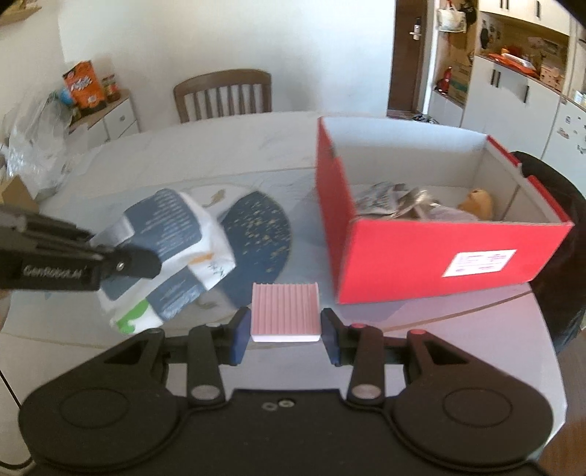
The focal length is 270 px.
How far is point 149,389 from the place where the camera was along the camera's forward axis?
0.053m

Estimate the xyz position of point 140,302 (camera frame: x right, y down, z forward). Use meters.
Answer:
(-0.103, 0.037, 0.169)

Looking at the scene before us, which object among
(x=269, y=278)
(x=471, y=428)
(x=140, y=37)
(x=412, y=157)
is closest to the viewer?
(x=471, y=428)

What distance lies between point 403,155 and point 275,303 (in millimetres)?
317

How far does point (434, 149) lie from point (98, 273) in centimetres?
42.4

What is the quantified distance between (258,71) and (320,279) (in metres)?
1.109

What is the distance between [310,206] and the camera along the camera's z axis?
366 mm

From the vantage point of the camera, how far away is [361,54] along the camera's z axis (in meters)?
1.009

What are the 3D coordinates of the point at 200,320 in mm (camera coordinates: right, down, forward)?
(-86, 69, 253)

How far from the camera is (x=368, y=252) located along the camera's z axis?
202mm

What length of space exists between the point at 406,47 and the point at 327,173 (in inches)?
120.28

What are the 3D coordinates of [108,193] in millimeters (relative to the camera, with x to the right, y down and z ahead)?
(-335, -106, 424)

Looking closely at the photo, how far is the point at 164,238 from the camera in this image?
18.2 centimetres

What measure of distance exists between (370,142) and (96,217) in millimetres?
449

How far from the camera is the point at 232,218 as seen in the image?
1.167 ft

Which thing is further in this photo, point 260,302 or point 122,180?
point 122,180

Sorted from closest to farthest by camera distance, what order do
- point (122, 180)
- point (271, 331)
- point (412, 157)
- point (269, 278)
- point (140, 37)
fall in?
point (271, 331) < point (269, 278) < point (412, 157) < point (122, 180) < point (140, 37)

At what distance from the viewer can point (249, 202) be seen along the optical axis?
37.6cm

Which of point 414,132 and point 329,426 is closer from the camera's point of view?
point 329,426

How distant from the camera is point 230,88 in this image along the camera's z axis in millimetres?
1090

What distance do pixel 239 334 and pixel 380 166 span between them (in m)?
0.344

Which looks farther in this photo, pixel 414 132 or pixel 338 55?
pixel 338 55

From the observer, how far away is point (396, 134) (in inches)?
13.12
